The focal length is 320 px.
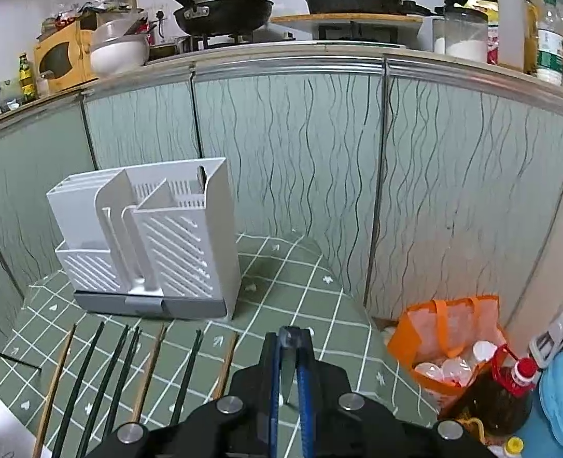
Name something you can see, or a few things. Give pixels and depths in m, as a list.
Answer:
- orange bag (449, 345): 0.579 m
- white slotted utensil holder (153, 241): 0.323 m

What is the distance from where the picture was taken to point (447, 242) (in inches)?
26.29

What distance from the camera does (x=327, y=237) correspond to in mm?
793

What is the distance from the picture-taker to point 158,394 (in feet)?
0.953

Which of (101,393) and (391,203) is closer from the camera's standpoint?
(101,393)

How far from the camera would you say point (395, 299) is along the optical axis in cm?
79.7

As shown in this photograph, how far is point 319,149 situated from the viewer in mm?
689

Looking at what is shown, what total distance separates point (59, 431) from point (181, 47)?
1.211 meters

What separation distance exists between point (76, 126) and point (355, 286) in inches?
39.27

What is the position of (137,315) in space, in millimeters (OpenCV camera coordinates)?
(-194, 112, 387)

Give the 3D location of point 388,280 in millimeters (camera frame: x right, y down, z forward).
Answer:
(272, 127, 776)

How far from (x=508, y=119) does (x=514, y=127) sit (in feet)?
0.070

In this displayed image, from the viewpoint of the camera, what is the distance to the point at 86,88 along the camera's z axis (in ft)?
2.638

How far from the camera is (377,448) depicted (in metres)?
0.057

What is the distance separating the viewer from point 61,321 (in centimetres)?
38.1

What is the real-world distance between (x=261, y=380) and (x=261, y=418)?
17 millimetres

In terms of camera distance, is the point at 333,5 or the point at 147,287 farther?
the point at 333,5

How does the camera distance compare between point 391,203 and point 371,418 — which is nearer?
point 371,418
